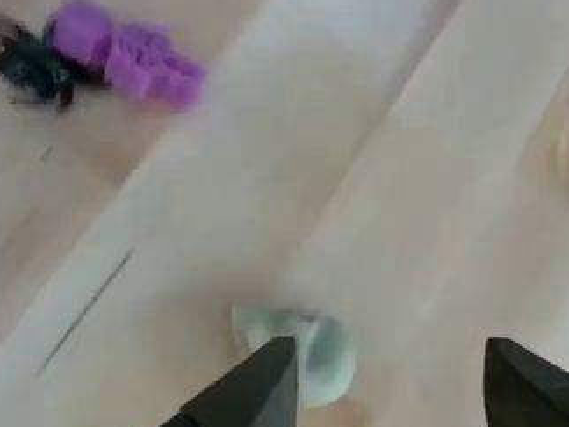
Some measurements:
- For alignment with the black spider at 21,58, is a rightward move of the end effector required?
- no
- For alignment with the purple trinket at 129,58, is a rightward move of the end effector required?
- no
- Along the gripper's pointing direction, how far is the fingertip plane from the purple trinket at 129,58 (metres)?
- 0.047 m
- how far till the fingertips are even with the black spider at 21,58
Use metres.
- 0.045 m
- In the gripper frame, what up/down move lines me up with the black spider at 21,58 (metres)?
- 0.056 m up
